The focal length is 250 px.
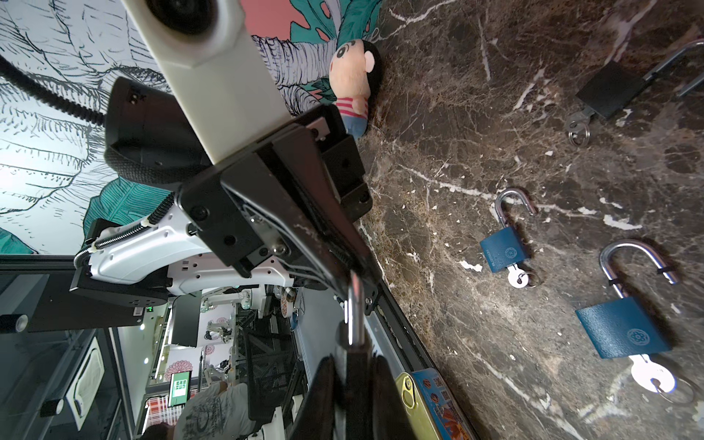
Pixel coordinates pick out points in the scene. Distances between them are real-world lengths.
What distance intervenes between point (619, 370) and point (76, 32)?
2.763 ft

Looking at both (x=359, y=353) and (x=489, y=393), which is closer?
(x=359, y=353)

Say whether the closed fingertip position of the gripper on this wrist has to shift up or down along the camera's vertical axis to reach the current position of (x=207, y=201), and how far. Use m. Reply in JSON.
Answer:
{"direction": "up", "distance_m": 0.063}

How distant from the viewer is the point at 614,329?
179mm

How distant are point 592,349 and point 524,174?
0.15 meters

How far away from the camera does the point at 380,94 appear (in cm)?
50.7

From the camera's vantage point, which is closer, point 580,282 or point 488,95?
point 580,282

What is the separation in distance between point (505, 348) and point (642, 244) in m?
0.14

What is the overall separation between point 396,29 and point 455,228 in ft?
1.26

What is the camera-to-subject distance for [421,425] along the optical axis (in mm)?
292

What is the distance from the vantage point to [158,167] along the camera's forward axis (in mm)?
176

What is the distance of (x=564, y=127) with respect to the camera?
22.5cm

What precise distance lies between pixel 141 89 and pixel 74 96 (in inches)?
20.37

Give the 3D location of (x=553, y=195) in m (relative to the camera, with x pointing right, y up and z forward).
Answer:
(0.191, 0.029, 0.230)

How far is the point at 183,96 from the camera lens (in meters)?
0.11

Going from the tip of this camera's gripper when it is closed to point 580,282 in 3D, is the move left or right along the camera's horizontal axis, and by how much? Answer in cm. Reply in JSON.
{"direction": "right", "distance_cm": 19.8}

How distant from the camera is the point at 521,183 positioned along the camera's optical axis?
0.26 meters

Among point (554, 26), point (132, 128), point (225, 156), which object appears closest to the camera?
point (225, 156)

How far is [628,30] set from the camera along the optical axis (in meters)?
0.19

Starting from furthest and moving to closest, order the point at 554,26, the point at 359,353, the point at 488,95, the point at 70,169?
the point at 70,169 → the point at 488,95 → the point at 554,26 → the point at 359,353

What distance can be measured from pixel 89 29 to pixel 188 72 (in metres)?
0.58

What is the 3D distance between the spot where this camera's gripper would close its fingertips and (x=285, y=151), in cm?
9.0

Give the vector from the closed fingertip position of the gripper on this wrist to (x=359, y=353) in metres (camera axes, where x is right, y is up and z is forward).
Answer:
(0.004, 0.014, -0.017)

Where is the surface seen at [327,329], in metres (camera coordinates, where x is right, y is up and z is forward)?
(-0.059, -0.253, 0.662)

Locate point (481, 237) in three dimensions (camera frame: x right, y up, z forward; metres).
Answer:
(0.156, -0.010, 0.291)

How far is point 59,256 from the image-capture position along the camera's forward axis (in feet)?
2.04
